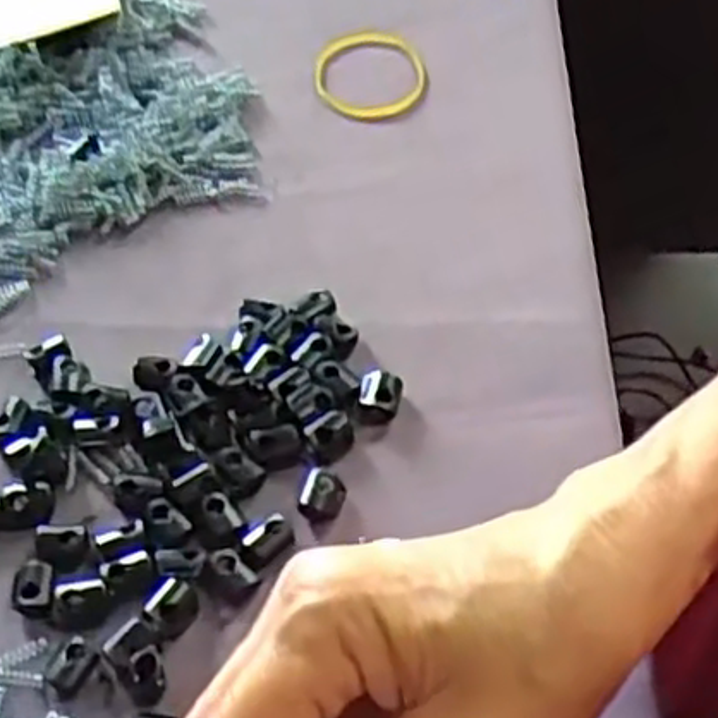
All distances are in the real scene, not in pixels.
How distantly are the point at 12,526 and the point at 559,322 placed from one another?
0.626ft

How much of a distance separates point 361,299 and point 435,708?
7.37 inches

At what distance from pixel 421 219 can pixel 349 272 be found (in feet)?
0.13

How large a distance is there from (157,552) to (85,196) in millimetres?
155

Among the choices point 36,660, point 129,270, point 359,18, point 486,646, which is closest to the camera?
point 486,646

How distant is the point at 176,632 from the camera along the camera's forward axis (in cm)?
30.1

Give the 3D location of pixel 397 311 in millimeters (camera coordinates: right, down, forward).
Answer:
(13, -16, 379)

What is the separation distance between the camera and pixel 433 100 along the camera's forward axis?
44.7cm

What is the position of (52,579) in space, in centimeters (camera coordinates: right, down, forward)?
(-8.9, 6.4, 30.9)

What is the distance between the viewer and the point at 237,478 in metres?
0.33

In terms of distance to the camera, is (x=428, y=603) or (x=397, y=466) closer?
(x=428, y=603)

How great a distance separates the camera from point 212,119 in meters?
0.44

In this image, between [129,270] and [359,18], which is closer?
[129,270]

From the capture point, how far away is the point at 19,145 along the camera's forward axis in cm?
42.6

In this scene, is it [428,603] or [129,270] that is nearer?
[428,603]

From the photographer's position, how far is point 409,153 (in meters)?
0.43

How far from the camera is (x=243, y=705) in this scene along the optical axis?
218 mm

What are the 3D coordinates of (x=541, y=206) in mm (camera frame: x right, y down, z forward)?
(66, -54, 406)

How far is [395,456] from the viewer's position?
0.34m

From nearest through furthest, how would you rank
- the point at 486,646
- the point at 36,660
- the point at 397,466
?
1. the point at 486,646
2. the point at 36,660
3. the point at 397,466

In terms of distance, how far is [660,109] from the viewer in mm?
656

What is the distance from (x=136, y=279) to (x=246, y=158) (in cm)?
7.2

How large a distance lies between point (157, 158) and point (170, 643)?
196 millimetres
